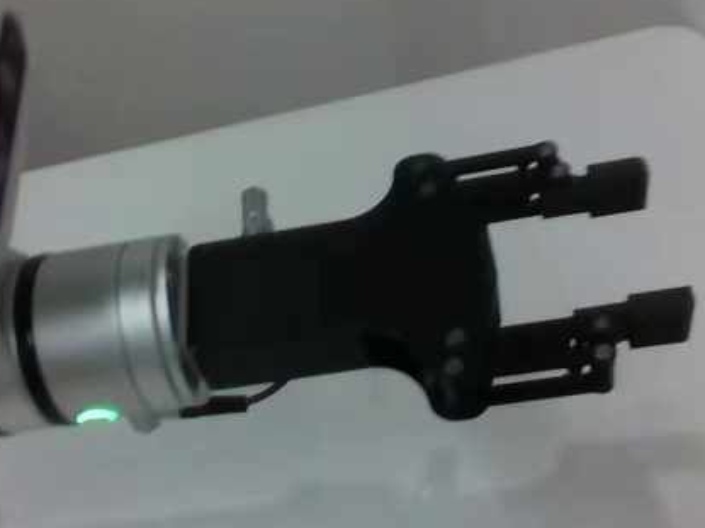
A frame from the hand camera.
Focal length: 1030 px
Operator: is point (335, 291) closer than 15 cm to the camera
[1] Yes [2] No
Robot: 2
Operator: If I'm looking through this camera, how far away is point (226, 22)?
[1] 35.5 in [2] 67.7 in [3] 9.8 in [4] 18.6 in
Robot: 1
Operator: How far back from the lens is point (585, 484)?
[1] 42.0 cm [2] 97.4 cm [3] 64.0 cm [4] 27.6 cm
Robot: 1
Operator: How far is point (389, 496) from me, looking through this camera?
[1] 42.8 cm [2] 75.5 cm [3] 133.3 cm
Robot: 1
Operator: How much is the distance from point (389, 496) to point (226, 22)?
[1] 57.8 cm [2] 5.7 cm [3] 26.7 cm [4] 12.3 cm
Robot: 1
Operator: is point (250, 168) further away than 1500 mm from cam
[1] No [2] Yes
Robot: 1
